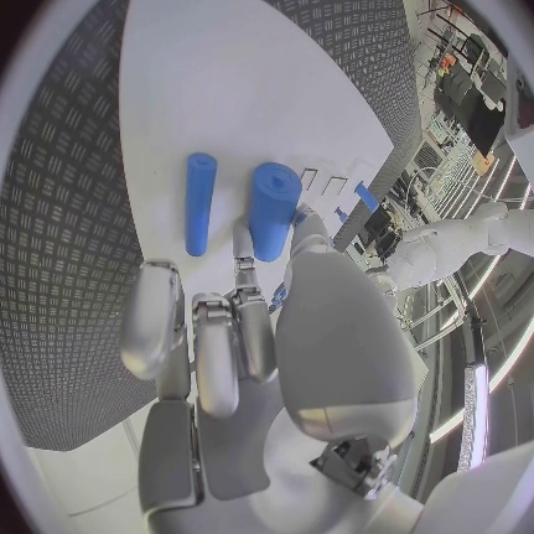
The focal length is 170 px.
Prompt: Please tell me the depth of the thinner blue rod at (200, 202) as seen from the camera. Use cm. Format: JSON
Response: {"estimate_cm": 7.3}

